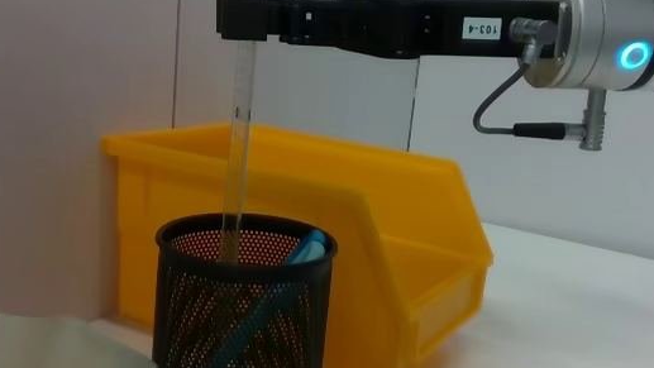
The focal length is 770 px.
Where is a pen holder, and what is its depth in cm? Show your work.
Location: (238, 337)
Endpoints: (153, 344), (322, 350)
Apparent span = √((322 − 153)² + (350 − 344)²) = 169 px
Physical span ≈ 7.5 cm
Depth = focal length × physical span / apparent span = 770 × 7.5 / 169 = 34.2 cm
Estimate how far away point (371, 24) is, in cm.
33.7
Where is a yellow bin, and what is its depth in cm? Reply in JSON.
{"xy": [396, 208], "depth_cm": 53.0}
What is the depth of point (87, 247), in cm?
48.2
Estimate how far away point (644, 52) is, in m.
0.35
